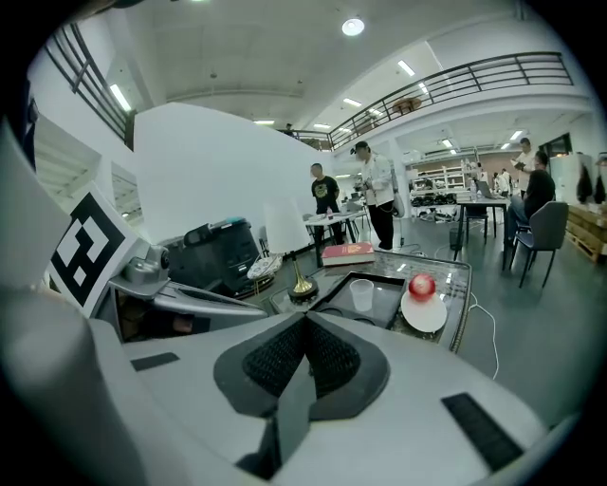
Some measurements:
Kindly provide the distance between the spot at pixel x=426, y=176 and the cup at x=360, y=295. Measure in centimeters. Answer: 473.5 centimeters
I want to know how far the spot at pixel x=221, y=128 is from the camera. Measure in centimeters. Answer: 191.4 centimeters
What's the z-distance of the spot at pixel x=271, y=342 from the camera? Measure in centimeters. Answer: 6.7 centimeters
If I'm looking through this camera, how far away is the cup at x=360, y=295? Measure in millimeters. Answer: 369 millimeters
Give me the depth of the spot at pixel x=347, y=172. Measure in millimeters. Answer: 4799 millimeters
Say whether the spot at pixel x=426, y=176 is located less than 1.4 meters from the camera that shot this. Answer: no
